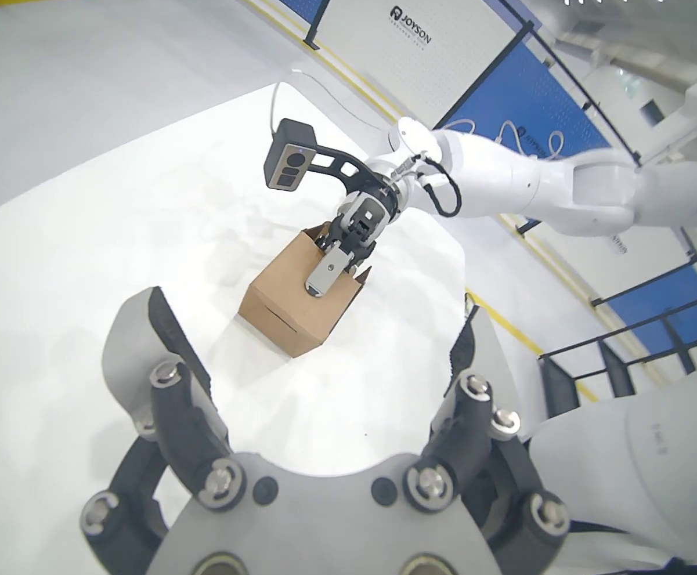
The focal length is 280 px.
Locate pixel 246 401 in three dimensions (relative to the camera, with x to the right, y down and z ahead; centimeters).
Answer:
(-9.6, 10.8, 25.3)

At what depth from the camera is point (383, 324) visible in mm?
424

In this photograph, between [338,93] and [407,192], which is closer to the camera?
[407,192]

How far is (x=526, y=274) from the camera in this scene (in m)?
2.650

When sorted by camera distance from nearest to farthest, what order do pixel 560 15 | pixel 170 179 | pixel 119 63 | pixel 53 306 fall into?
pixel 53 306 → pixel 170 179 → pixel 119 63 → pixel 560 15

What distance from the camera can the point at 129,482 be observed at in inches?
2.60

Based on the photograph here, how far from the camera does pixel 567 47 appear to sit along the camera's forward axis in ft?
10.394

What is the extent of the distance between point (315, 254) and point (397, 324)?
0.709ft

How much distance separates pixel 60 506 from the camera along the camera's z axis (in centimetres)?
14.2

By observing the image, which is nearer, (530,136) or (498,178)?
(498,178)

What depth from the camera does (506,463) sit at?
7.5cm

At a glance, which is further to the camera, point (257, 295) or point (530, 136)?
point (530, 136)

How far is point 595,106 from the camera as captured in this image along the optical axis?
223.0 cm

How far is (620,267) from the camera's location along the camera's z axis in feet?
9.706

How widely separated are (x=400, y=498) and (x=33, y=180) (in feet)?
4.146

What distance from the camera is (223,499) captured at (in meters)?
0.049

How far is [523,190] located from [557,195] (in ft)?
0.182

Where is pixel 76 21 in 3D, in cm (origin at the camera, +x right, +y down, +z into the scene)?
(-133.2, -132.5, 112.7)

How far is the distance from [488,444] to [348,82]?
3.253m

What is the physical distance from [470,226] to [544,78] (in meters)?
1.261

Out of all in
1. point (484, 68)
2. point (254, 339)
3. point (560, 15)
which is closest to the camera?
point (254, 339)

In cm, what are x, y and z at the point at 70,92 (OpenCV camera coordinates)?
(-109.8, -78.0, 94.8)

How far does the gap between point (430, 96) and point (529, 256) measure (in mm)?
1846
